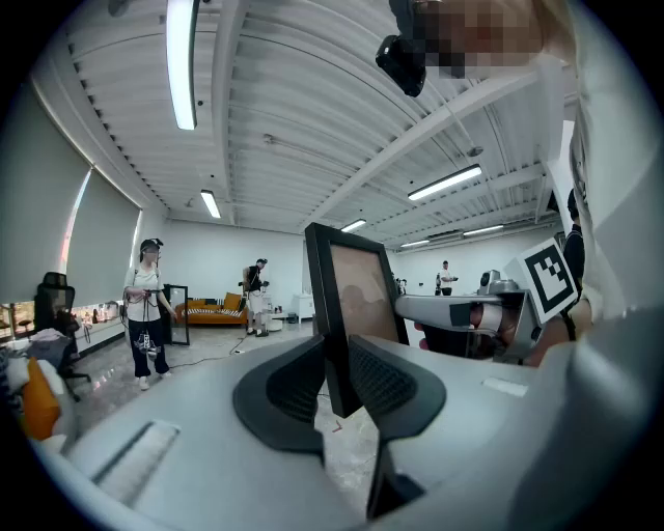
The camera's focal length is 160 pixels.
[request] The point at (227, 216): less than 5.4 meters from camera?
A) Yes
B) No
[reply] A
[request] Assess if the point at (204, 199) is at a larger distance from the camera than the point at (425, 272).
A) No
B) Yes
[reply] A
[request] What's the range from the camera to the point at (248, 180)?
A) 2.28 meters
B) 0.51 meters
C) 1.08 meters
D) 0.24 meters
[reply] A
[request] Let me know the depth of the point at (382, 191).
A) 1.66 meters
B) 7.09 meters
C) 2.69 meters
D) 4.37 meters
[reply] C
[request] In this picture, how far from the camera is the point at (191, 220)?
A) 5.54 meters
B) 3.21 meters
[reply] B
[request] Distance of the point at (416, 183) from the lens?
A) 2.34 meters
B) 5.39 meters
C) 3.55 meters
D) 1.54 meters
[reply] A
